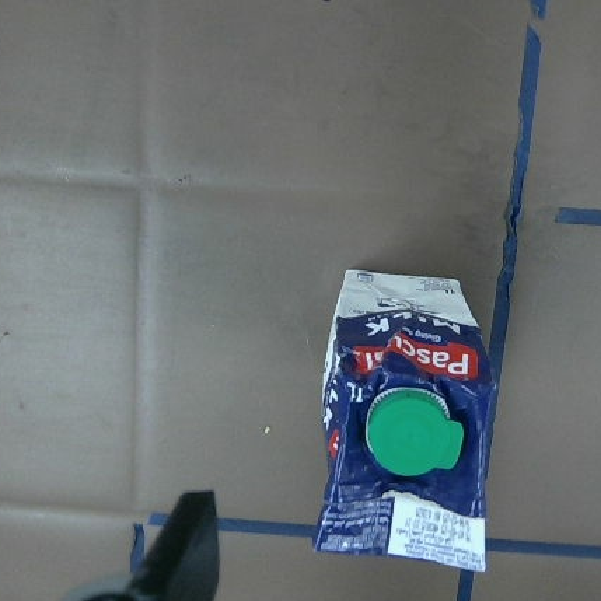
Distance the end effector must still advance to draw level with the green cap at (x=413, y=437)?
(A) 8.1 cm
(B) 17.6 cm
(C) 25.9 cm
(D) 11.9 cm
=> A
